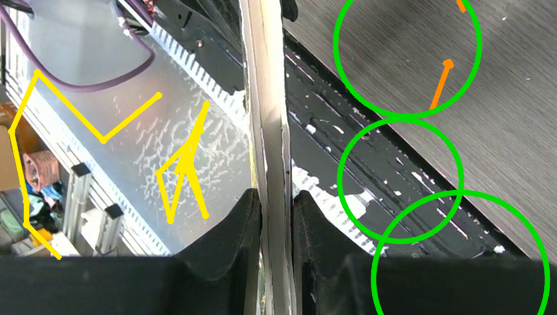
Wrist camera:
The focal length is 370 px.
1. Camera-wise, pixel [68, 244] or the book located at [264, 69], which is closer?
The book located at [264, 69]
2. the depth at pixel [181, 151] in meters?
About 0.550 m
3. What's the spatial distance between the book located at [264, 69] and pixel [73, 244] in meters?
About 0.996 m
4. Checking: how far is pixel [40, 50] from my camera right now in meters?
About 0.700 m
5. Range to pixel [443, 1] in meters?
About 0.287 m
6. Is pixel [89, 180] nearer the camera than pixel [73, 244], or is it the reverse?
Pixel [89, 180]
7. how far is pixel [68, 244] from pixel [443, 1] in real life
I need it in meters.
About 0.979 m
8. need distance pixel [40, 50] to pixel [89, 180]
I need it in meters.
About 0.270 m
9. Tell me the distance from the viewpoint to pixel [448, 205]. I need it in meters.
About 0.345 m
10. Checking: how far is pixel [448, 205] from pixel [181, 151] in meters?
About 0.373 m
